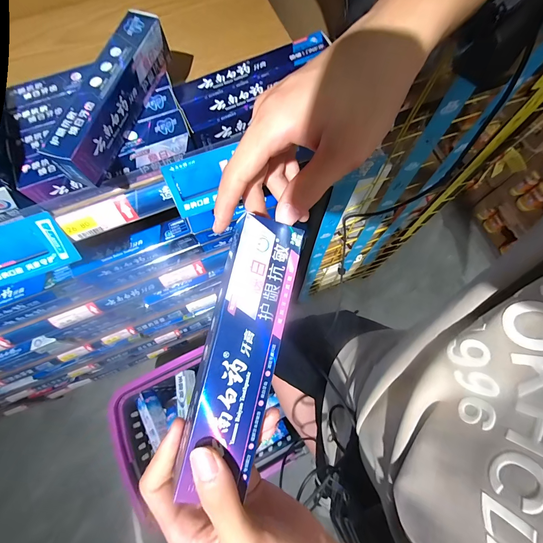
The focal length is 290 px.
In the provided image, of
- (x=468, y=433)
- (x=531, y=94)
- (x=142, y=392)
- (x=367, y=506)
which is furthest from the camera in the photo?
(x=142, y=392)

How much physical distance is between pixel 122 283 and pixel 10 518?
4.887 ft

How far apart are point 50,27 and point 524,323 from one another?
68.0 cm

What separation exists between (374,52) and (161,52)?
27.7cm

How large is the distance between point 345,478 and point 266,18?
26.04 inches

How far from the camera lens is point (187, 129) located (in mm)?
329

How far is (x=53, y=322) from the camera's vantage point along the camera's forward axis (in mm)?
599

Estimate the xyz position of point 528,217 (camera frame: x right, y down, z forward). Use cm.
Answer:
(115.7, -24.2, 134.3)

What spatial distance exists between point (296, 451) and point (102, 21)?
1.066 meters

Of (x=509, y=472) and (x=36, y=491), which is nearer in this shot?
(x=509, y=472)

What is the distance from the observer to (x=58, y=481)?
53.19 inches

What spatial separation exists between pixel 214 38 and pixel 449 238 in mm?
1595

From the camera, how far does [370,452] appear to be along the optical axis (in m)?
0.353

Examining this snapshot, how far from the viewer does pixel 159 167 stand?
35.3cm

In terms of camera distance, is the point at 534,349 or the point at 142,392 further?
the point at 142,392

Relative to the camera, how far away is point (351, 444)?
15.74 inches

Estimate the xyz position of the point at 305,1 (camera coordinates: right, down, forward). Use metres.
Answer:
(0.054, -0.424, 0.469)

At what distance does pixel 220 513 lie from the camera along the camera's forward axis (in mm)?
168

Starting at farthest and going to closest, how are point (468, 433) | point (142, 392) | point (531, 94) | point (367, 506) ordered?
point (142, 392) > point (531, 94) > point (367, 506) > point (468, 433)

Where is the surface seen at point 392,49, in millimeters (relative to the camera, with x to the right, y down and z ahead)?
(67, -123, 166)

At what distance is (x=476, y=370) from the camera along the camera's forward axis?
0.227 meters

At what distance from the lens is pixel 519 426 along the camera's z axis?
19.7cm

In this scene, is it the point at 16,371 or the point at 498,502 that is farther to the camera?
the point at 16,371
